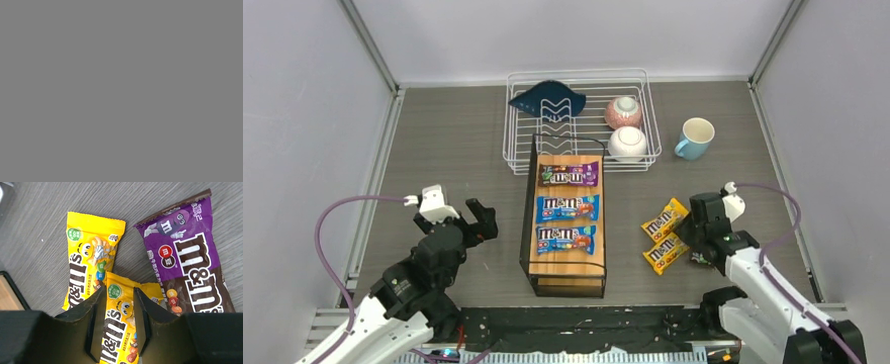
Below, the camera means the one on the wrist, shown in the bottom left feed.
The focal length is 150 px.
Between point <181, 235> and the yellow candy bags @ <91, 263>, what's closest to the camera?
point <181, 235>

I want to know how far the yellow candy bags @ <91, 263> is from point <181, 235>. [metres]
0.088 m

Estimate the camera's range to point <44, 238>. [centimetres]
20.4 cm

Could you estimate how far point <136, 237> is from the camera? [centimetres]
15.2 cm

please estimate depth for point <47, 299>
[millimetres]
235 mm

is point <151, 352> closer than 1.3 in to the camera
no

